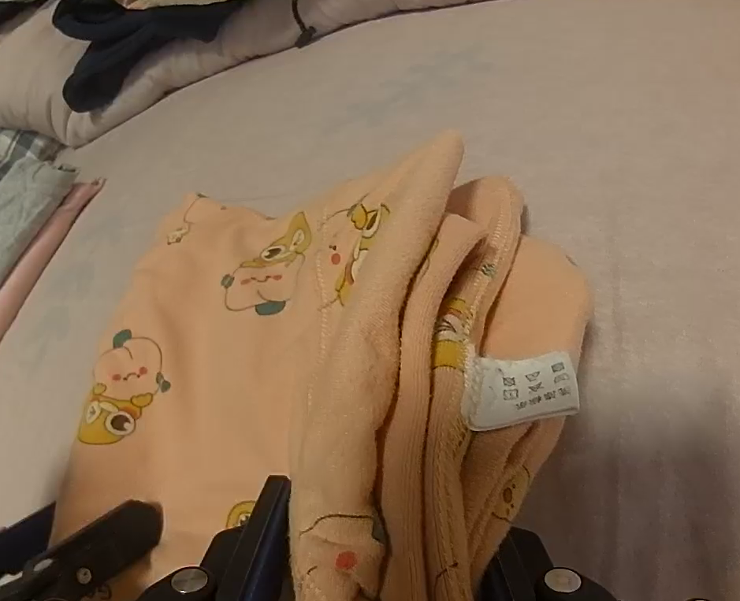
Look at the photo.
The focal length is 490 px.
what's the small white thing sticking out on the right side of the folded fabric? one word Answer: label
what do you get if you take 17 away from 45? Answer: it's 28
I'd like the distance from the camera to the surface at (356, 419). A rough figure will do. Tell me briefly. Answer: Somewhere near 9 centimeters.
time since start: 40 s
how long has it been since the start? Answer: 40 seconds
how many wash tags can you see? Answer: just one
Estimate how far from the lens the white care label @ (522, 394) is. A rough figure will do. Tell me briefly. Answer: I'd say 10 centimeters.
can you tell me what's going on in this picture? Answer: a gripper is at a folded peach-colored piece of clothing with a cartoon print, lying on a pale bed sheet.
